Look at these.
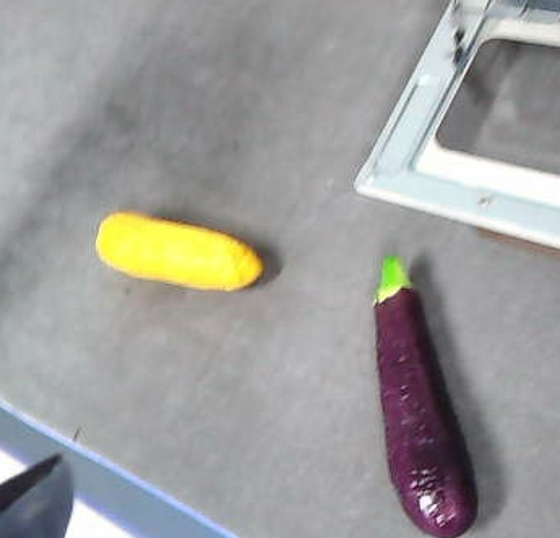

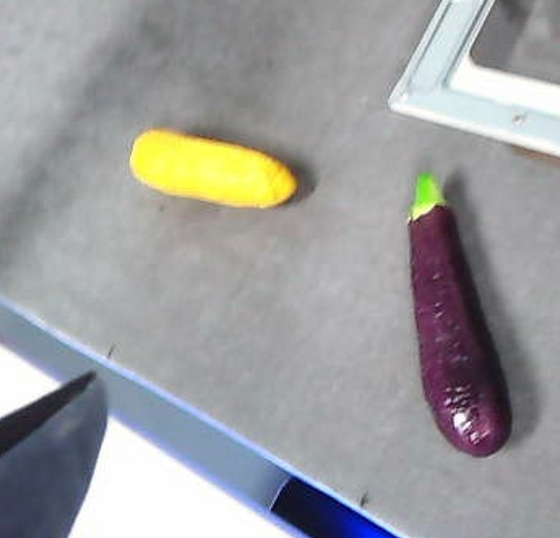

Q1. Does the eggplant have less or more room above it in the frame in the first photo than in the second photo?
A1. more

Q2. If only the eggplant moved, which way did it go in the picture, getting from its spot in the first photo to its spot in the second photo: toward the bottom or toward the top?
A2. toward the top

